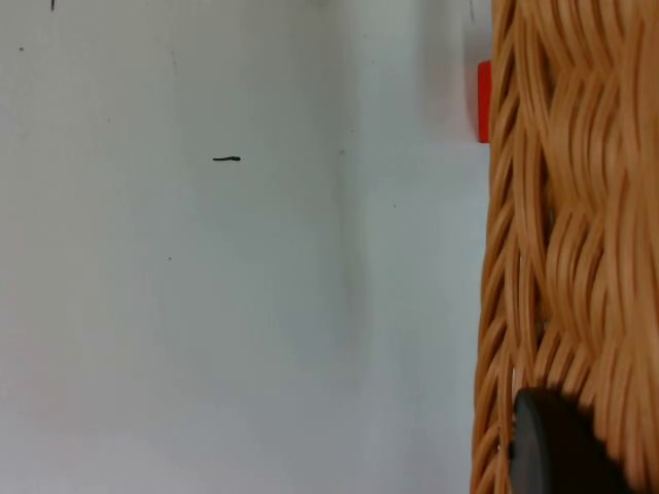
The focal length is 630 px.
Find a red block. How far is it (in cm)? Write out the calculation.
Location: (484, 67)
Endpoints: (484, 62), (484, 142)
Size in the image = 142 − 62 = 80 px
Real size ≈ 4.9 cm
Depth = focal length × real size / size in the image = 630 × 4.9 / 80 = 38.6 cm
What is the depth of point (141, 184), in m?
0.294
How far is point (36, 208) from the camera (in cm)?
27.2
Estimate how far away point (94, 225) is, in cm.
28.5
